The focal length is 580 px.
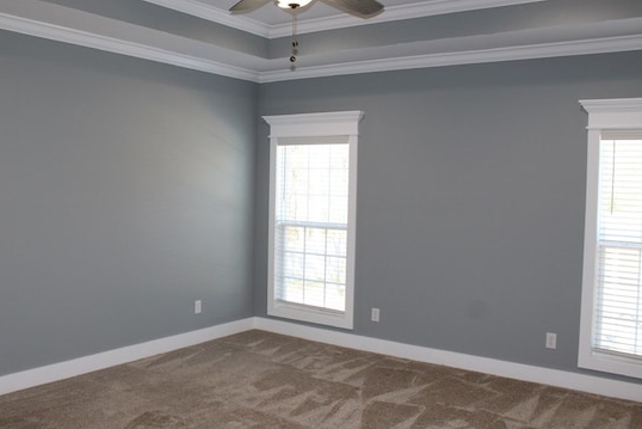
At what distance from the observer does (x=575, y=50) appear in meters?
4.28

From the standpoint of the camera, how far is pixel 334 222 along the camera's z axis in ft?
18.0

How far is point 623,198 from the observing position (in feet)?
13.8

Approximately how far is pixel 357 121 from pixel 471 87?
106cm

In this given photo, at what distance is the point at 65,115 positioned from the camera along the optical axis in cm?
421

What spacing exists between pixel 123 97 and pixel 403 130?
2.37 meters

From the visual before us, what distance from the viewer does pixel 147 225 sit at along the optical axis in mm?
4858

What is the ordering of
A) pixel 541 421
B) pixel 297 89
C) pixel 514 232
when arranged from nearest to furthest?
pixel 541 421 → pixel 514 232 → pixel 297 89

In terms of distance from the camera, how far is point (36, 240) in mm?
4070

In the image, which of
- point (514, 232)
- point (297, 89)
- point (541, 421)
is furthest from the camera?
point (297, 89)

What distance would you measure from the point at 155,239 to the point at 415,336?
239 cm

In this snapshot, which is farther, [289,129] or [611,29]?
[289,129]

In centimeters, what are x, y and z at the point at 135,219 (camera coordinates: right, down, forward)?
(-154, 4, 476)

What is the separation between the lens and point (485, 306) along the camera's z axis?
4724 mm

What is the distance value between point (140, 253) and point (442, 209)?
256 cm

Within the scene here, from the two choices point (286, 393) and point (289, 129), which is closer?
point (286, 393)

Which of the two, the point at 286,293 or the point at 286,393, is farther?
the point at 286,293

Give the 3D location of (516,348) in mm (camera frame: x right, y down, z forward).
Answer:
(1523, 1044, 4598)

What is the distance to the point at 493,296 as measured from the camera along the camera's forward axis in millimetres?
4686

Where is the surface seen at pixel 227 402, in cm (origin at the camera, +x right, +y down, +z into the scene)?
(-64, 129, 398)

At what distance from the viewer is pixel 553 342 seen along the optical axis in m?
4.44

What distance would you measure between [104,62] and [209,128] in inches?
46.9

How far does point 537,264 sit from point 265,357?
7.71ft
